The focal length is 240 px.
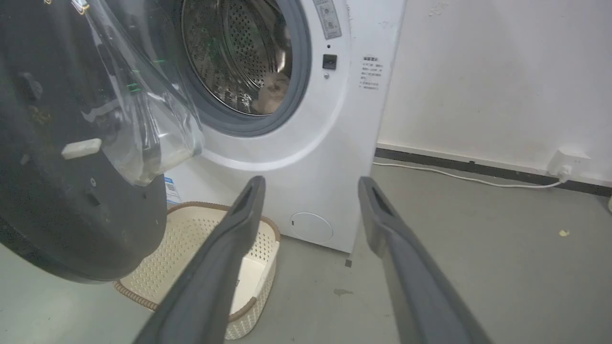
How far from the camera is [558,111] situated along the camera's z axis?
729 millimetres

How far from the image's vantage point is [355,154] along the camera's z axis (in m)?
0.429

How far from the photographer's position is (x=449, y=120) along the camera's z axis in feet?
2.755

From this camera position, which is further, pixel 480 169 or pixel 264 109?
pixel 480 169

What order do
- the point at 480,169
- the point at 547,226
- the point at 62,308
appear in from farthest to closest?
the point at 480,169 → the point at 547,226 → the point at 62,308

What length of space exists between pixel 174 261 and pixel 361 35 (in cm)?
63.2

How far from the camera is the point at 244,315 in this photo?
37.3 cm

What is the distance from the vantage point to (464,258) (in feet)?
2.036

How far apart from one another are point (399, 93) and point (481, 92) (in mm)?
260

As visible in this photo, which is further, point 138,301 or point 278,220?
point 278,220

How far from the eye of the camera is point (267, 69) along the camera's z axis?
0.793 meters

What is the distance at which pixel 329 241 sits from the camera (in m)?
0.597

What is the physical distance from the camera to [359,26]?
0.316m

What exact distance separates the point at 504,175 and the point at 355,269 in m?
0.736

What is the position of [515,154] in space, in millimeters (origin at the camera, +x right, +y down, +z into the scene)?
(782, -57, 835)

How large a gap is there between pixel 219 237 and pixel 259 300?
409mm

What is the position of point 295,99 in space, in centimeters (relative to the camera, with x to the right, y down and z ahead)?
(-1.7, -13.0, 42.6)

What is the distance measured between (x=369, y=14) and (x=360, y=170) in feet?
0.821

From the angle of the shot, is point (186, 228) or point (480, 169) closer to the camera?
point (186, 228)

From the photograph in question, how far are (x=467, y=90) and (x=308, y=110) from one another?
65.8 centimetres

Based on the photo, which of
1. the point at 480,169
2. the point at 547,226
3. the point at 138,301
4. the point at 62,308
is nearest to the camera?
the point at 138,301

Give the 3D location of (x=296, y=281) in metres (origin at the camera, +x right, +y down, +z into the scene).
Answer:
(-0.019, 0.276, 0.577)

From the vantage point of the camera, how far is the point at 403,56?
774 mm
